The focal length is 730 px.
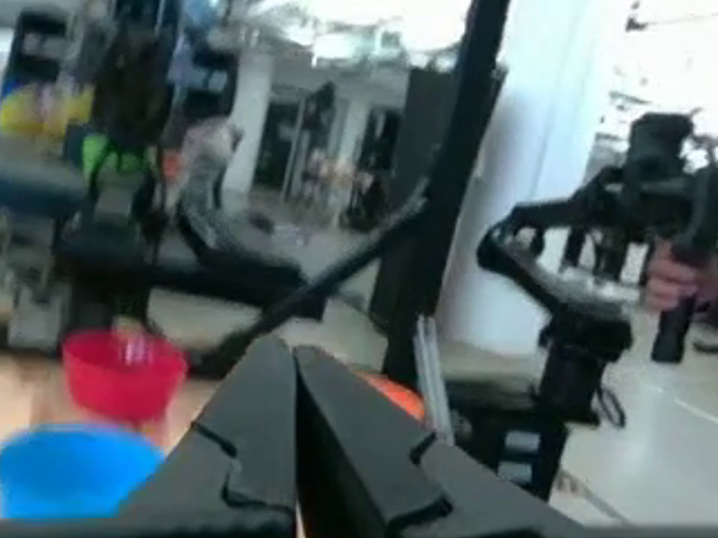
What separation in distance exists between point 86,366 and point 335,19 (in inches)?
150.70

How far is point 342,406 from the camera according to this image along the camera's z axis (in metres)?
0.084

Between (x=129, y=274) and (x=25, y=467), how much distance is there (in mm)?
343

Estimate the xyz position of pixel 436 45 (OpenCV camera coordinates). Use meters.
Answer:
(0.411, -1.242, 4.128)

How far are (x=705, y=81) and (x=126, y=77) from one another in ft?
13.326

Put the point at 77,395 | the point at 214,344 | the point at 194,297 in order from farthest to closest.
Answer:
1. the point at 194,297
2. the point at 214,344
3. the point at 77,395

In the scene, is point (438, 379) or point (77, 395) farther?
point (438, 379)

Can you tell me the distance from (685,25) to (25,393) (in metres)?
4.241

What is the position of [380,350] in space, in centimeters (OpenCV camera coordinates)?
(2.0, 9.1, 83.4)

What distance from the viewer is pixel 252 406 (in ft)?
0.266

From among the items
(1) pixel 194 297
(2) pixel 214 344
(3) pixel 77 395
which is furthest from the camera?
(1) pixel 194 297

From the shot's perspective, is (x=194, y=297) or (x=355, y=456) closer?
(x=355, y=456)

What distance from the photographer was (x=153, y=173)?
0.679 meters

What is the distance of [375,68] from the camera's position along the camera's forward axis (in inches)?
162.48

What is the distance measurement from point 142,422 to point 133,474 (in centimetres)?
11.9

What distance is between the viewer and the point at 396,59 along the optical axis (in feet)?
13.537

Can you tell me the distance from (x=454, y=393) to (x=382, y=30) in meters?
3.531

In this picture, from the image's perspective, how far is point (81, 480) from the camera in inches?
15.94

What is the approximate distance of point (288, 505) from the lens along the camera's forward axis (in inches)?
2.41

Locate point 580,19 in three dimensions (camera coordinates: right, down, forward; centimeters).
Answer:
(98.6, -114.4, 348.7)

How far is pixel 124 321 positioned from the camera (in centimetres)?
69.7

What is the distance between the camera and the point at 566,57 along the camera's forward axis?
138.65 inches

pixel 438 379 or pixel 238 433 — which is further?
pixel 438 379
